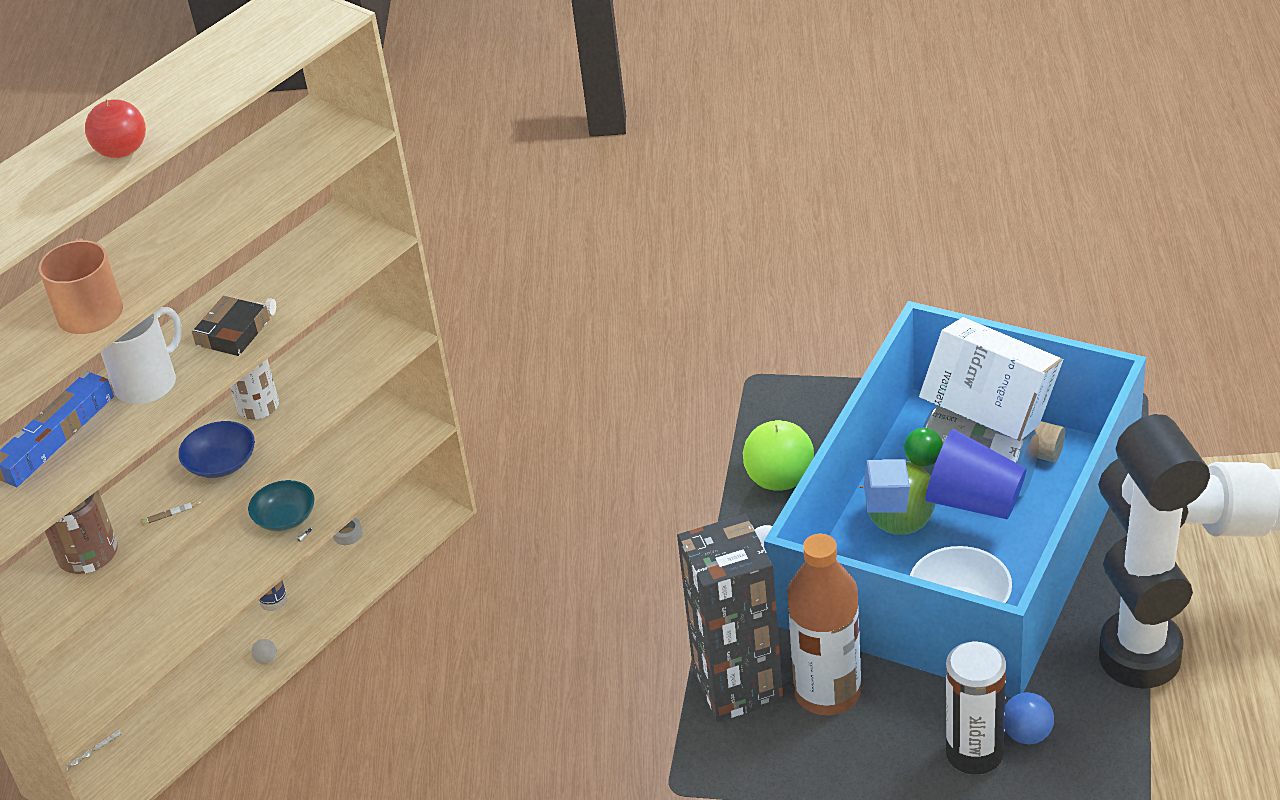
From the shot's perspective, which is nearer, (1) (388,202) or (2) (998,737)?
(2) (998,737)

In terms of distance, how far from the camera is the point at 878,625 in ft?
6.889

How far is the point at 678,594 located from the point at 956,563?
1310 mm

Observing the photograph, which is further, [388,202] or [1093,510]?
[388,202]

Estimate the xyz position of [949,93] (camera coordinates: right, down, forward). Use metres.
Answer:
(0.623, -0.617, 4.387)

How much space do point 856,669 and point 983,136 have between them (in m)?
2.385

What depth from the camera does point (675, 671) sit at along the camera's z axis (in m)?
3.340

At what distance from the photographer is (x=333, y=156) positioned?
3073mm

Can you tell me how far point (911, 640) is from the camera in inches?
82.35

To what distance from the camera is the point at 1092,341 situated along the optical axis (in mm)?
3803

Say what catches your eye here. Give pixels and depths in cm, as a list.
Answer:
- ball [923,447]: 219.9 cm
- cup [974,478]: 214.3 cm

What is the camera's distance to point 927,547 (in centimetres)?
222.8

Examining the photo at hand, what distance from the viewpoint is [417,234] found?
3232mm

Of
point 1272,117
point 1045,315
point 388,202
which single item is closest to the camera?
point 388,202

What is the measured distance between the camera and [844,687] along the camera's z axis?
6.766ft

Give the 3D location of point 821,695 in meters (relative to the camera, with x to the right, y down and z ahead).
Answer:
(0.172, 0.280, 2.065)

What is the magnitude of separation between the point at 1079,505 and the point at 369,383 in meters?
1.459

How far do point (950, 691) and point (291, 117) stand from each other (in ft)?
5.190
